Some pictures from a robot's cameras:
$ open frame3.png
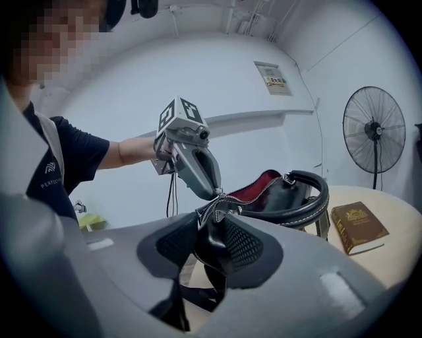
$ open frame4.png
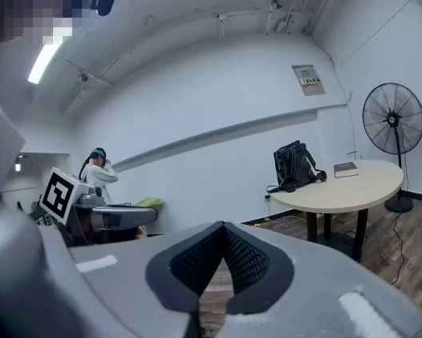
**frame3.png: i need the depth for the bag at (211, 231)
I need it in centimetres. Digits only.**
9.5

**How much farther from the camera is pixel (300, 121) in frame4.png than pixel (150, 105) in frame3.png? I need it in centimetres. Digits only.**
63.3

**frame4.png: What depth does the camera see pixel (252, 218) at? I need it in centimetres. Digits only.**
164.9

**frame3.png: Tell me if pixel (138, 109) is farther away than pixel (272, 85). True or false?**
False

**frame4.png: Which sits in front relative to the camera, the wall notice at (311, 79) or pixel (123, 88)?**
wall notice at (311, 79)

